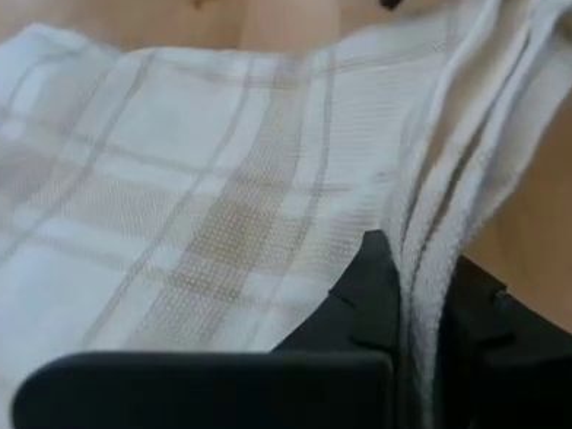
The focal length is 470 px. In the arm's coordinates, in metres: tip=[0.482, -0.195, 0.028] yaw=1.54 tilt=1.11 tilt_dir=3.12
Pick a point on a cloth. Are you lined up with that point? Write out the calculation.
Cloth: at (140, 194)
Where the gripper would land if it went straight down: (400, 263)
Gap right in the image ≈ -0.080 m
Gap up in the image ≈ 0.040 m
Image right, in the arm's axes = (cos(yaw), sin(yaw)) = (cos(1.54), sin(1.54)) = (0.031, 1.000)
Image up, in the arm's axes = (-sin(yaw), cos(yaw)) = (-1.000, 0.031)
Move = gap right * image right + gap up * image up = -0.080 * (0.031, 1.000) + 0.040 * (-1.000, 0.031) = (-0.042, -0.079) m
New position = tip + move = (0.482, -0.195) + (-0.042, -0.079) = (0.440, -0.274) m
Distance to move = sqrt((-0.042)^2 + (-0.079)^2) = 0.089 m
Lined up (within 0.02 m)? 0.089 >= 0.02, so no
